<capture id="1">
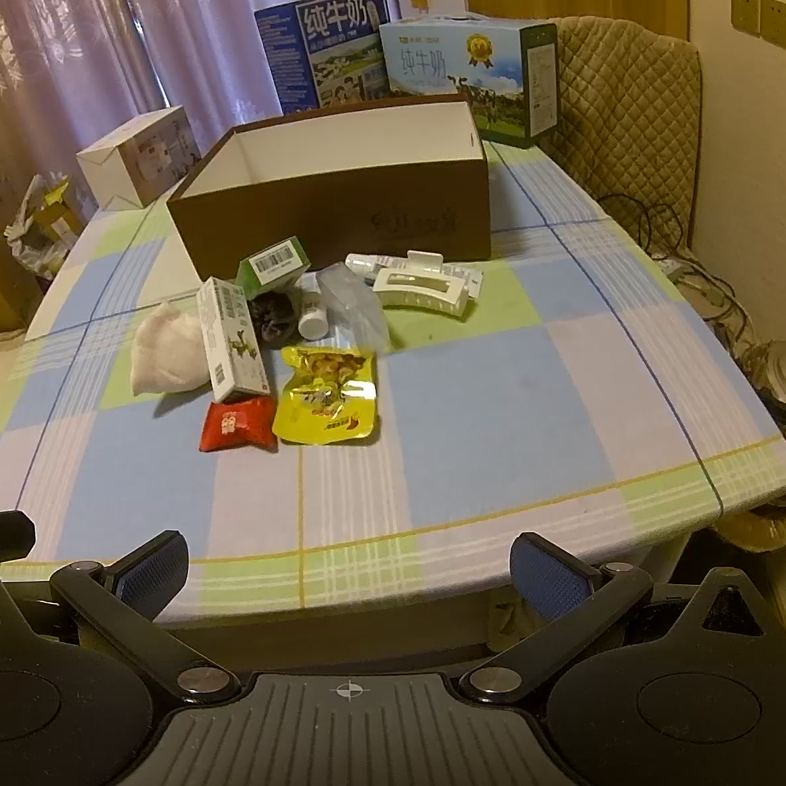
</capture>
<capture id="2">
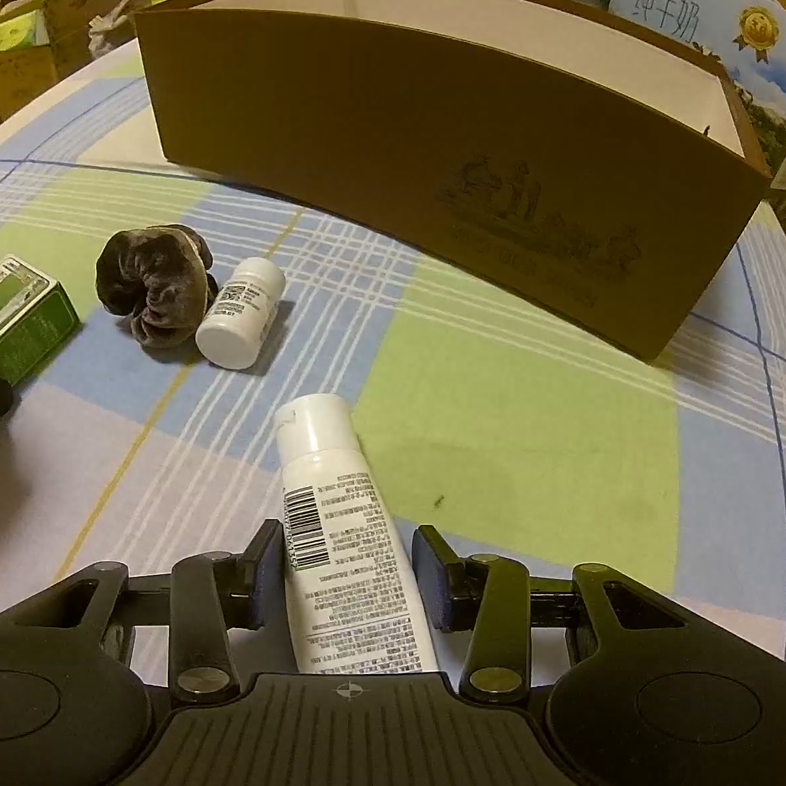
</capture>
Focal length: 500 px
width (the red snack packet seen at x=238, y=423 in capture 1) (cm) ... 3.7
